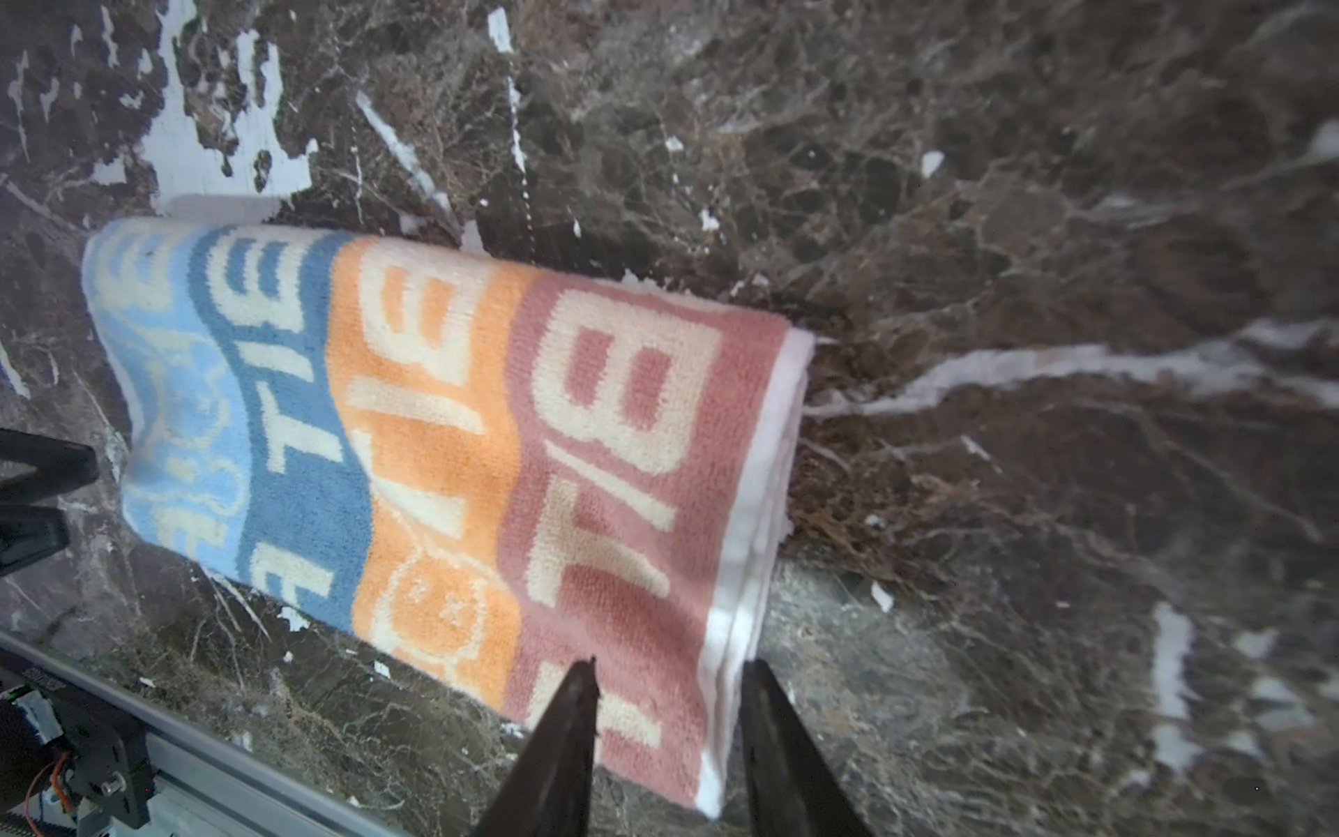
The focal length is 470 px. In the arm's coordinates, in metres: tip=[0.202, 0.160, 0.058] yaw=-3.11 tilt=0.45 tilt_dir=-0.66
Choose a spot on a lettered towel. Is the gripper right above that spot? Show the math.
Lettered towel: at (471, 451)
Spot straight below the gripper: (700, 608)
Error right in the picture ~ -0.069 m
Error up in the picture ~ 0.034 m
Picture right, in the arm's axes = (cos(yaw), sin(yaw)) = (cos(-3.11), sin(-3.11)) = (-1.000, -0.032)
Picture up, in the arm's axes = (-sin(yaw), cos(yaw)) = (0.032, -1.000)
Move = error right * picture right + error up * picture up = -0.069 * (-1.000, -0.032) + 0.034 * (0.032, -1.000) = (0.070, -0.032) m
Target = tip + move = (0.202, 0.160) + (0.070, -0.032) = (0.272, 0.128) m
Distance to move = sqrt(0.070**2 + (-0.032)**2) = 0.077 m
Lined up (within 0.02 m)? 0.077 >= 0.02, so no
